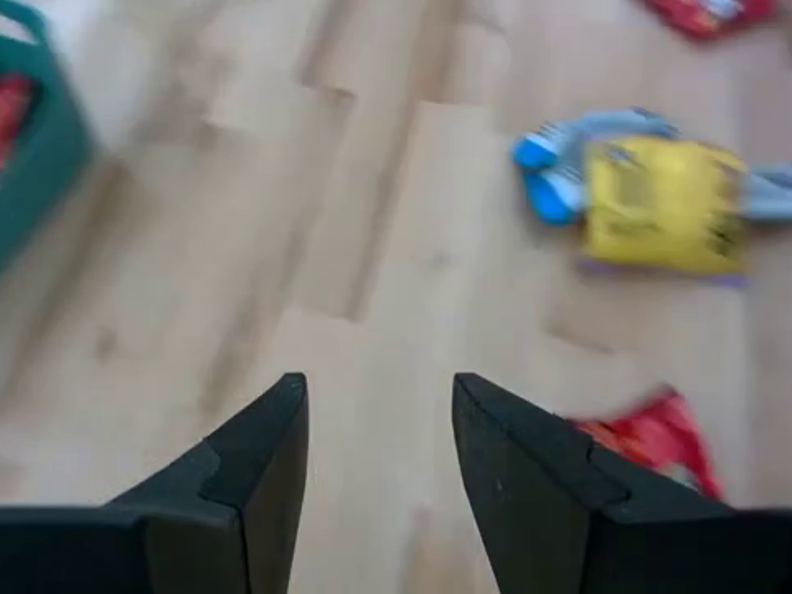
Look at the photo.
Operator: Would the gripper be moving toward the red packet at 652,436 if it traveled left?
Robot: No.
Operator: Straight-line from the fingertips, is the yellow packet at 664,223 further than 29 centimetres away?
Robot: No.
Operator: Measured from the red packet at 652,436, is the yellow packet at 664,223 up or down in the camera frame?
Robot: Up.
